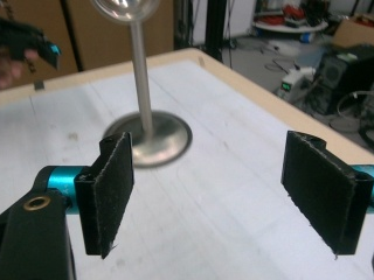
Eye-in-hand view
If I'm looking through this camera, how far away is the pole at (140, 75) (cm)? No need to be exact. Reply in plain English. 34 centimetres from the camera.
From where the camera sits, does pixel (168, 21) lie nearer than pixel (152, 237)? No
What is the distance between the camera and pixel (224, 232) (cm)? No need to be exact. Reply in plain English. Depth: 29 centimetres.
How far is pixel (77, 56) from where the picture was taken (cm)? No need to be exact. Reply in plain English. Its depth is about 194 centimetres.
For pixel (291, 158) and pixel (345, 182), whose distance to the camera is larger? Reply in plain English. Pixel (291, 158) sits farther back.
Pixel (131, 66) — depth (cm)? No need to be exact. Reply in plain English. 67 centimetres from the camera.
Pixel (131, 66) from the pole at (140, 75), distance (cm)? No need to be exact. Reply in plain English. I get 35 centimetres.
